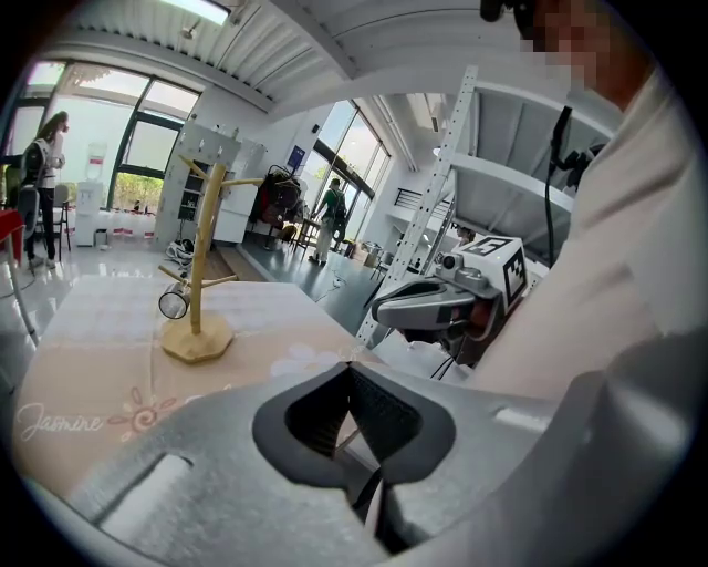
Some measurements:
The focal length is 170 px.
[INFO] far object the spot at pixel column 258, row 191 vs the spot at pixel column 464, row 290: the spot at pixel column 258, row 191
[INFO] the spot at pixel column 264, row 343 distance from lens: 36 cm
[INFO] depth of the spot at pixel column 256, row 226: 302 cm
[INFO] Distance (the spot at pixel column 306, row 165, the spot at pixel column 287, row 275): 300 cm
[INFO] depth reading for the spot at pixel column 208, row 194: 20 cm
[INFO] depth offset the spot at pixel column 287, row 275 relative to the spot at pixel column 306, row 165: -121 cm
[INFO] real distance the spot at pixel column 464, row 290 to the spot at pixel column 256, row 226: 367 cm
